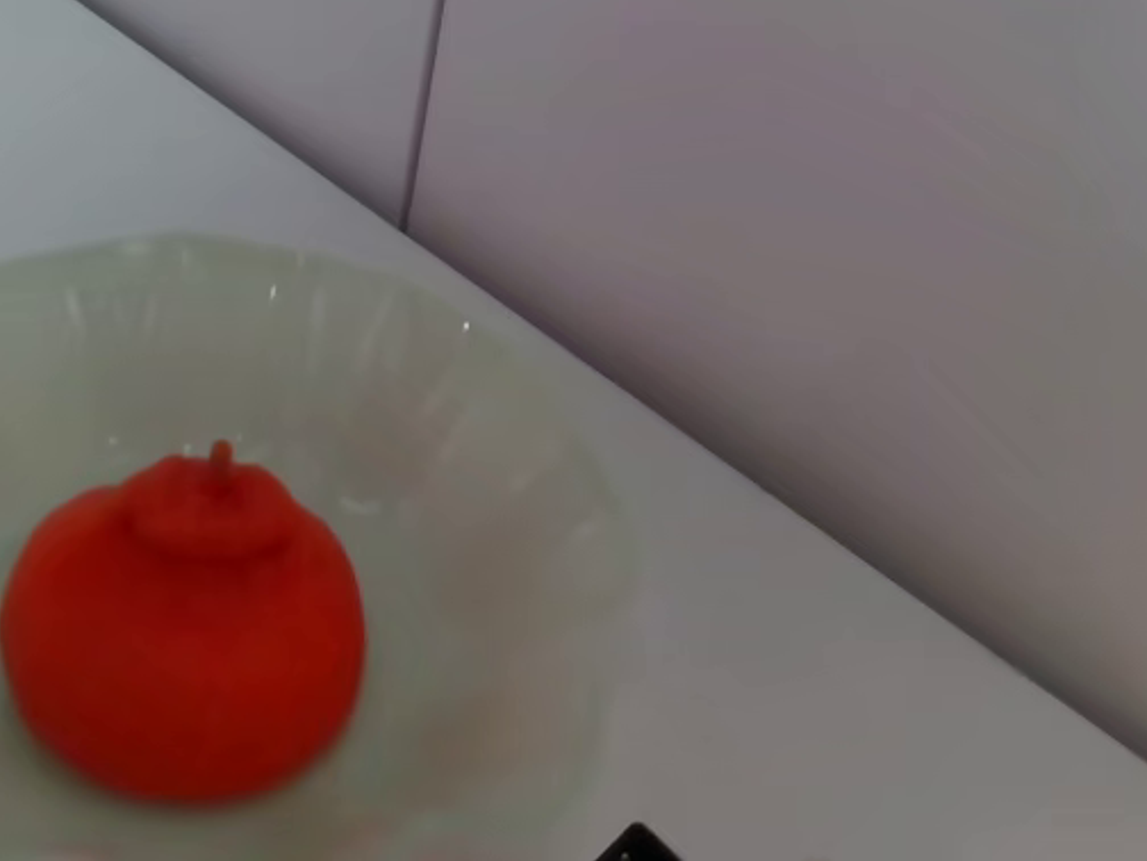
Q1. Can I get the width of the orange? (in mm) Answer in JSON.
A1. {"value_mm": 82}

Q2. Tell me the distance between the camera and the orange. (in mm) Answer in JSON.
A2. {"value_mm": 311}

